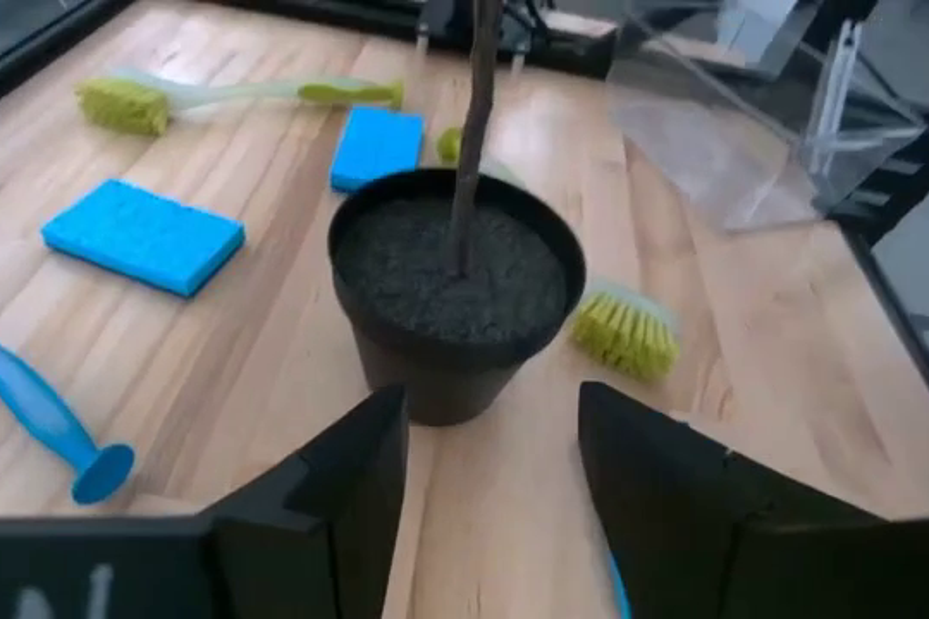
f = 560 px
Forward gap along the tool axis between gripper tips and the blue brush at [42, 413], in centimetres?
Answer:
12.7 centimetres
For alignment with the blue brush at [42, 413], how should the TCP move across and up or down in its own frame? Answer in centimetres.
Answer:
left by 19.8 centimetres, down by 7.5 centimetres
